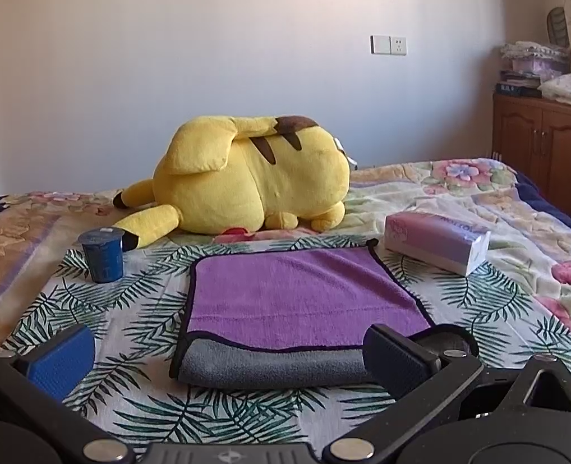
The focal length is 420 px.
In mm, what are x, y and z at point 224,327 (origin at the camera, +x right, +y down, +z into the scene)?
(-67, 108, 459)

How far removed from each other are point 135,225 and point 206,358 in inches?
15.24

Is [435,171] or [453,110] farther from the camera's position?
[453,110]

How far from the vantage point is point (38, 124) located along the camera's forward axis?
1.624 m

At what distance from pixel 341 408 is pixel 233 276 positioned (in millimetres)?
284

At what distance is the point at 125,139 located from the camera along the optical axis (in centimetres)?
172.1

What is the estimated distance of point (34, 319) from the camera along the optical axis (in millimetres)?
455

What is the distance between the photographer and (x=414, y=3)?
166.8 centimetres

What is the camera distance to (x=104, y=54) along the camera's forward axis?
1.570 m

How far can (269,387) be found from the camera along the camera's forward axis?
1.196 ft

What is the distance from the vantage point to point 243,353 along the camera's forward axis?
15.56 inches

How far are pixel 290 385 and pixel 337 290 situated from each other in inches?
7.72

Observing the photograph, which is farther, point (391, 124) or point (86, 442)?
point (391, 124)

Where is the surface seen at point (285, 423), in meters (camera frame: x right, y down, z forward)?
(0.003, 0.162, 0.328)

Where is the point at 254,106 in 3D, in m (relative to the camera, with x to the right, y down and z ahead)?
(-0.125, -0.545, 1.754)

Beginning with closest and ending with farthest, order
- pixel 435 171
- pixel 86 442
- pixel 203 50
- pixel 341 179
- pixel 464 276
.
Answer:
pixel 86 442, pixel 464 276, pixel 341 179, pixel 435 171, pixel 203 50

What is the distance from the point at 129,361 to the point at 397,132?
68.53 inches

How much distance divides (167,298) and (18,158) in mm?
1637

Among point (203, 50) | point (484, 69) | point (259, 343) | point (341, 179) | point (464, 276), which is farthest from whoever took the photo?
point (484, 69)

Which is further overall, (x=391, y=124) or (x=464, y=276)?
(x=391, y=124)

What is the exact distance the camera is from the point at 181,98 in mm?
1696

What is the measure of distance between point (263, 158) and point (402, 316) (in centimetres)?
43.9

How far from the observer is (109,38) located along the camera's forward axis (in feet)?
5.074
